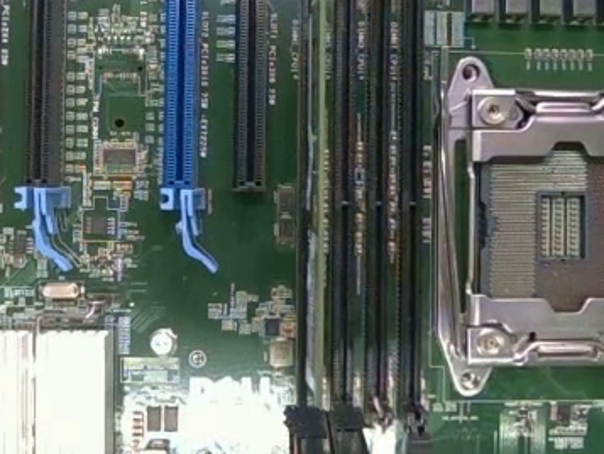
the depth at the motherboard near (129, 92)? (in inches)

7.9 in

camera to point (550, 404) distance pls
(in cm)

21.1 cm

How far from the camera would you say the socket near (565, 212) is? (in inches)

8.1 in

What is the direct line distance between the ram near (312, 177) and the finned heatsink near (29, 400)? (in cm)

10.5 cm

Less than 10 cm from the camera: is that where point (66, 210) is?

no

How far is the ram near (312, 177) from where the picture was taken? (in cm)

20.3 cm

